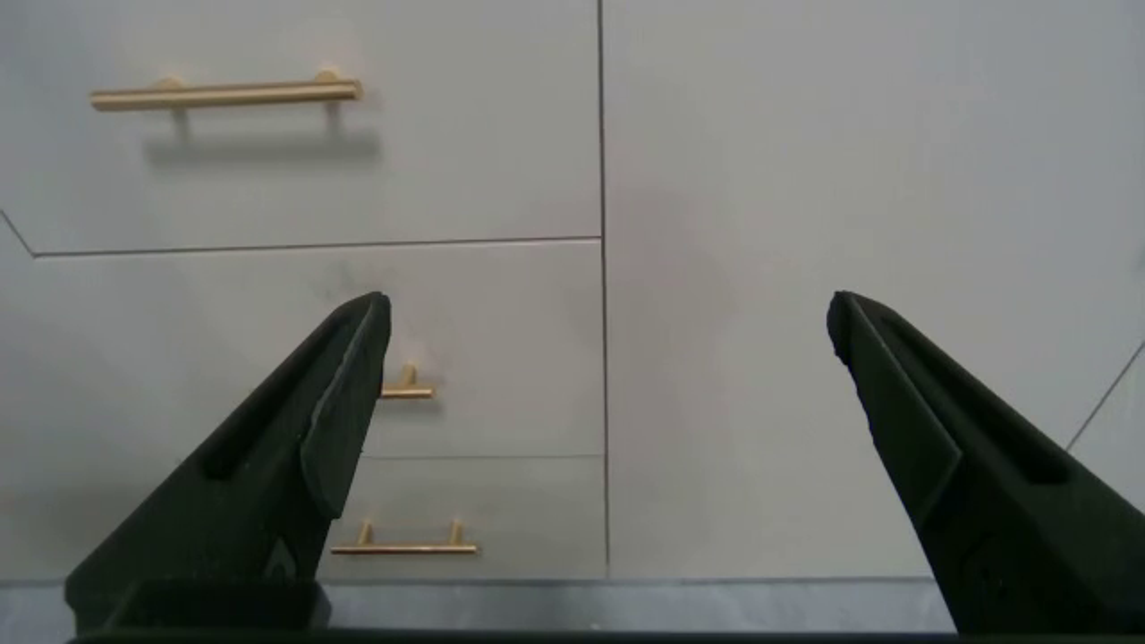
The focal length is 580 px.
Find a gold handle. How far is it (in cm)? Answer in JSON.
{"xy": [165, 97], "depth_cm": 32.4}
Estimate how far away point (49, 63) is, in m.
0.329
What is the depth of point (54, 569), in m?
0.796
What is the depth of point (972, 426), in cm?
8.6
